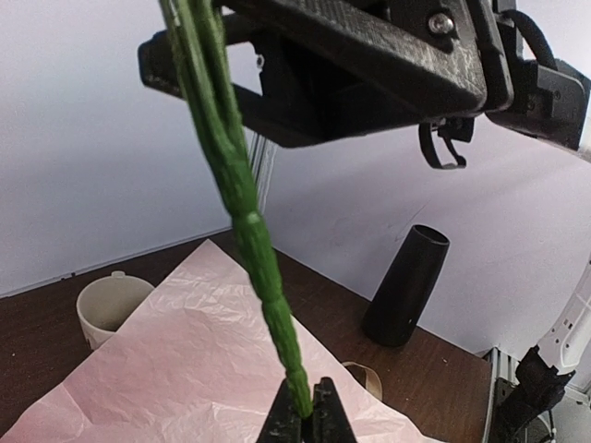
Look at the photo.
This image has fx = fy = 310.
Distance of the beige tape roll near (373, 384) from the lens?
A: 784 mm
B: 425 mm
B
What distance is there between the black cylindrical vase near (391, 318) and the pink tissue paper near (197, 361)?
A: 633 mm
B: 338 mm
B
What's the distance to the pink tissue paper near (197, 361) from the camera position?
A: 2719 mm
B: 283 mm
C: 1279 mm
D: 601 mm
B
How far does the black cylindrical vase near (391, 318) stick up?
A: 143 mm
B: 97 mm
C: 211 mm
C
